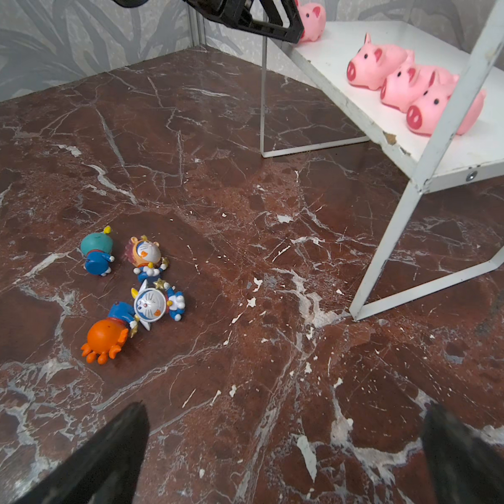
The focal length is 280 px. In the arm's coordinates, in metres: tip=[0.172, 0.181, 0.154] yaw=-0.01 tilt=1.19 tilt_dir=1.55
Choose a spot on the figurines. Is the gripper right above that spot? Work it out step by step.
Figurines: pixel (150, 305)
Spot straight below the gripper: (268, 473)
Gap right in the image ~ -0.109 m
Gap up in the image ~ 0.111 m
Image right, in the arm's axes = (cos(yaw), sin(yaw)) = (cos(-0.01), sin(-0.01)) = (1.000, -0.010)
Image up, in the arm's axes = (-sin(yaw), cos(yaw)) = (0.010, 1.000)
Move = gap right * image right + gap up * image up = -0.109 * (1.000, -0.010) + 0.111 * (0.010, 1.000) = (-0.108, 0.112) m
New position = tip + move = (0.172, 0.181) + (-0.108, 0.112) = (0.064, 0.293) m
Distance to move = sqrt((-0.108)**2 + 0.112**2) = 0.156 m
Lined up (within 0.02 m)? 0.156 >= 0.02, so no
